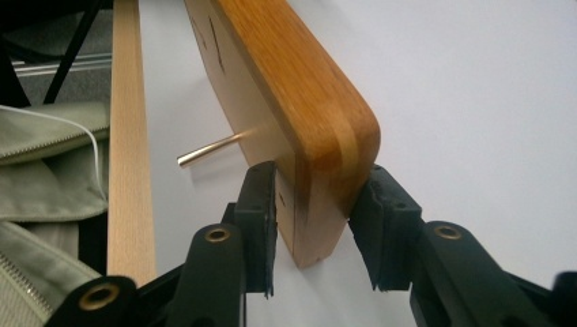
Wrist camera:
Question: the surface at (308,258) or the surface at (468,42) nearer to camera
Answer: the surface at (308,258)

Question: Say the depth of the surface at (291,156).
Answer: The depth is 7.5 cm.

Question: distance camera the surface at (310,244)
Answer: The camera is 12.3 cm from the surface at (310,244).

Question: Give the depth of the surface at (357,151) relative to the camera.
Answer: 7.0 cm, roughly.

